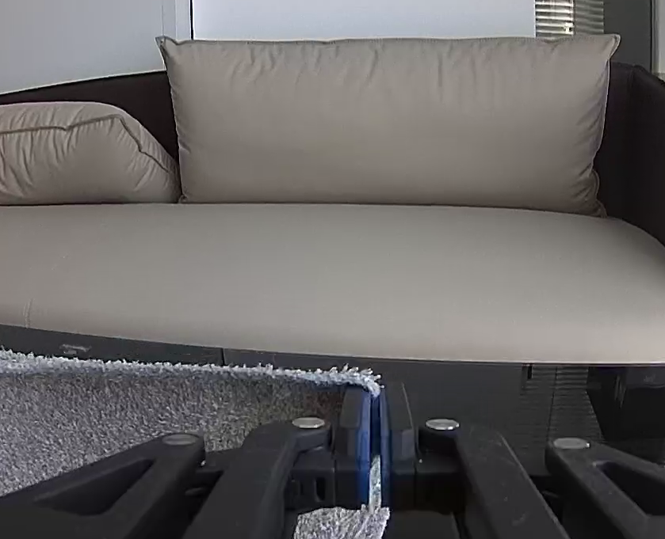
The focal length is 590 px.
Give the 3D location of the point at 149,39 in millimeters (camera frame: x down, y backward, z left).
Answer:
(-646, -1529, 526)

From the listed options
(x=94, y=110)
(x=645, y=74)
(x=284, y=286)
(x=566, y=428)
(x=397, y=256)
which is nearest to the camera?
(x=566, y=428)

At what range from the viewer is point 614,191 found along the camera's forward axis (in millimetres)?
1191

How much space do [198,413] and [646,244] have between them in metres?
0.95

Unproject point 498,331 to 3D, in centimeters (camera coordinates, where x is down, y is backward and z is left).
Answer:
(7.0, -65.0, -18.7)

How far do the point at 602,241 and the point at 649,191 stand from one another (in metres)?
0.23

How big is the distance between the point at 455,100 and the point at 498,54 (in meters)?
0.14

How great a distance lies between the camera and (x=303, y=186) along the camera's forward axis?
4.012 feet

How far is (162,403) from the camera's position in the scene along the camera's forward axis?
17.1 centimetres

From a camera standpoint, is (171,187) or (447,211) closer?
(447,211)

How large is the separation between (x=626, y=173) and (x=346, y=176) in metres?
0.61

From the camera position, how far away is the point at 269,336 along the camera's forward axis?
69.0cm

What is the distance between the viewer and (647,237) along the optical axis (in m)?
0.98

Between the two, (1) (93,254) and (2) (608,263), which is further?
(1) (93,254)

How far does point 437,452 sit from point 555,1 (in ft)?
6.24

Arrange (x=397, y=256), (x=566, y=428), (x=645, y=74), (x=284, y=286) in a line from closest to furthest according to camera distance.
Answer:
(x=566, y=428) → (x=284, y=286) → (x=397, y=256) → (x=645, y=74)

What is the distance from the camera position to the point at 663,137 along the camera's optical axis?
947mm

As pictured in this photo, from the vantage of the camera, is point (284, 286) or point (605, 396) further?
point (284, 286)

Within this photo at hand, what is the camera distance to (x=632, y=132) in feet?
3.64

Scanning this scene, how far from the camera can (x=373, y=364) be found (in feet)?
1.64

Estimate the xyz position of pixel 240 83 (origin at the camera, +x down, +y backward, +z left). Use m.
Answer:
(-0.392, -1.202, 0.198)

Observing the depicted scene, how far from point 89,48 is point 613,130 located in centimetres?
144.4

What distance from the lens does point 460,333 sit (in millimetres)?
653
